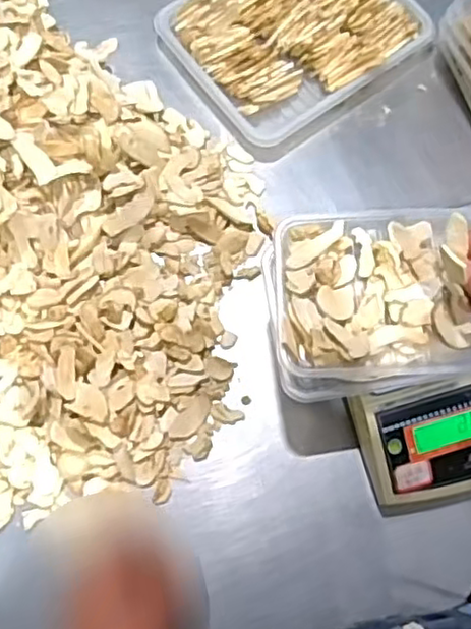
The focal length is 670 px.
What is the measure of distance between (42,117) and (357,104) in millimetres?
340

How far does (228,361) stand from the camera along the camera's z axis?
2.134 ft

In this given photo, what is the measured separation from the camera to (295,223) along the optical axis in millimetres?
551

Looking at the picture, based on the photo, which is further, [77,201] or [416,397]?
[77,201]

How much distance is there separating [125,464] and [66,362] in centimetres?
10.5

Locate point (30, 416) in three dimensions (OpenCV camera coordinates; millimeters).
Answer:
(-181, 89, 611)

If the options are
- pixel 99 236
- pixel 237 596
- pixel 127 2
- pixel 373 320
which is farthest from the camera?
pixel 127 2

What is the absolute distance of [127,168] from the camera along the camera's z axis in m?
0.67

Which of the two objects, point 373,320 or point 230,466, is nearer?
point 373,320

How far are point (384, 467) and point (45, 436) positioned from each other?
30.0cm

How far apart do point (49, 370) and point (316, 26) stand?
46.0 cm

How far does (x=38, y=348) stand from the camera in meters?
0.64

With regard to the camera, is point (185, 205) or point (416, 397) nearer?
point (416, 397)

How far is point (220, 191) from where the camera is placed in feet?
2.25

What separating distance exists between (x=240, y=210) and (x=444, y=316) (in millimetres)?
249

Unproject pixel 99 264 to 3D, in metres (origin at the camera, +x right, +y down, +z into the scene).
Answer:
(-0.134, -0.050, 0.664)

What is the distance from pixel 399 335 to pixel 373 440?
10.8 centimetres

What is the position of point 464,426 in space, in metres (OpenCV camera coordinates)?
(0.200, 0.098, 0.592)

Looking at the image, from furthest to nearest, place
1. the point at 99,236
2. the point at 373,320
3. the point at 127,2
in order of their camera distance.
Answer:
the point at 127,2, the point at 99,236, the point at 373,320

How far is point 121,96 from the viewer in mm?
712

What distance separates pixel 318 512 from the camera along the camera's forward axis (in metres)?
0.62

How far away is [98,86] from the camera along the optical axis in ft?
2.22

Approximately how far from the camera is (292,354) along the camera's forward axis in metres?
0.53
